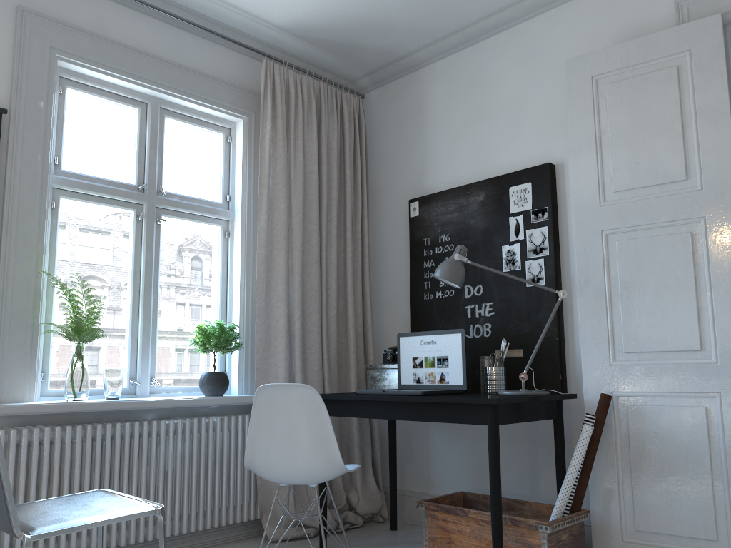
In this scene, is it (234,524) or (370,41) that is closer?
(234,524)

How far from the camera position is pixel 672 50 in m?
2.76

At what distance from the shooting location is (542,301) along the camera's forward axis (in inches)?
124

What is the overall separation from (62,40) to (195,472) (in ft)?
7.11

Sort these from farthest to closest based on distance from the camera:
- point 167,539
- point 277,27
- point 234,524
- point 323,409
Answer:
1. point 277,27
2. point 234,524
3. point 167,539
4. point 323,409

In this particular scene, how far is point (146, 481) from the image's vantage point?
9.75 feet

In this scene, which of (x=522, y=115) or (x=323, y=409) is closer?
(x=323, y=409)

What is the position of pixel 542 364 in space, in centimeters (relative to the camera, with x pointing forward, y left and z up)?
(311, -87, -39)

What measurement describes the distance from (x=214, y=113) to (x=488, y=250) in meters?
1.74

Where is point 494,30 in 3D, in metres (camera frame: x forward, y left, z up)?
(3.55, -0.72, 1.43)

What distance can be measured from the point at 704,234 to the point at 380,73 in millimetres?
2294

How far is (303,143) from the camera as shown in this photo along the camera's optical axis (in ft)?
12.3

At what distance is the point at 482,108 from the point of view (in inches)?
141

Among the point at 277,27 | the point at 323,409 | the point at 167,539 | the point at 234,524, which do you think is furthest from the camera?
the point at 277,27

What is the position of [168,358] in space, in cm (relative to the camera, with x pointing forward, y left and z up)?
(336, 104, -39)

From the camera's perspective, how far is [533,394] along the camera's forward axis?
2.81 m

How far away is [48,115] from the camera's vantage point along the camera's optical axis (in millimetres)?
2918

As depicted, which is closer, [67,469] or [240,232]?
[67,469]

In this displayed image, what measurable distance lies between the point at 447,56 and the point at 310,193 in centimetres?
118

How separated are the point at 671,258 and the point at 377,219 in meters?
1.91

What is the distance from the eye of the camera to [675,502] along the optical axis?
2.56m

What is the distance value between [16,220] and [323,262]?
5.22 feet

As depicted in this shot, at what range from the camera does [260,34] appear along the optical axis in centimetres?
368
